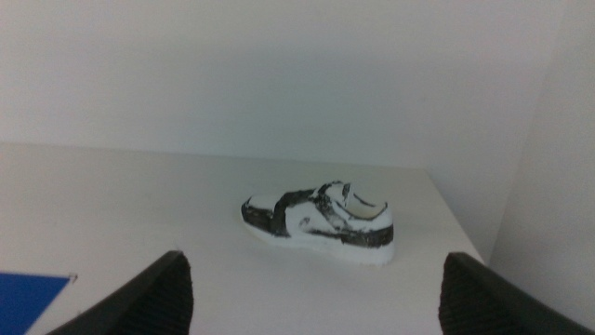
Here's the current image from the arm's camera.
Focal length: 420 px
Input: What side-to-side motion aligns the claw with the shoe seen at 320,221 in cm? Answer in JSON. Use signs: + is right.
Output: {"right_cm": 1.7}
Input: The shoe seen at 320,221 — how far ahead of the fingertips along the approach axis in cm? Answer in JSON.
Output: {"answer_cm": 27.8}
